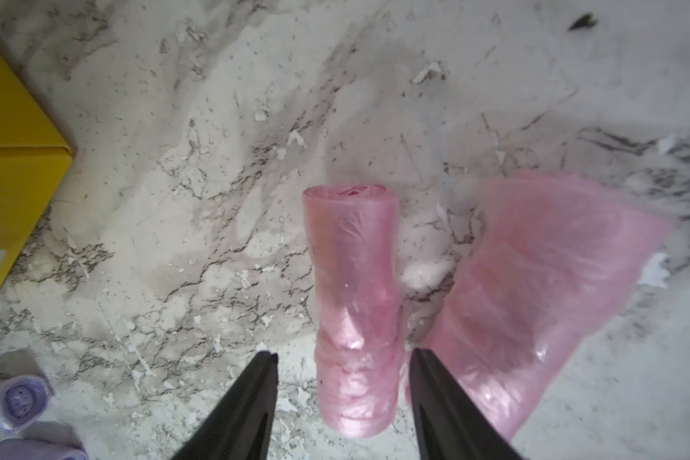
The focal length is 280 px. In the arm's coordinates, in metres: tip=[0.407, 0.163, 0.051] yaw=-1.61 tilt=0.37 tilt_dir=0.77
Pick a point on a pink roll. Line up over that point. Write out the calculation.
Pink roll: pixel (354, 300)
Spot straight below the gripper: (348, 339)
Offset right in the image ≈ 0.001 m
Offset up in the image ≈ 0.016 m
Image right, in the arm's axes = (cos(yaw), sin(yaw)) = (cos(-1.61), sin(-1.61)) = (-0.039, -0.999)
Image up, in the arm's axes = (-sin(yaw), cos(yaw)) = (0.999, -0.039)
Move = offset right * image right + offset up * image up = 0.001 * (-0.039, -0.999) + 0.016 * (0.999, -0.039) = (0.016, -0.002) m
Target = tip + move = (0.407, 0.163) + (0.016, -0.002) = (0.423, 0.161) m
Length of the move = sqrt(0.016^2 + (-0.002)^2) = 0.016 m
Lined up before the move (within 0.02 m)? 0.016 < 0.02, so yes
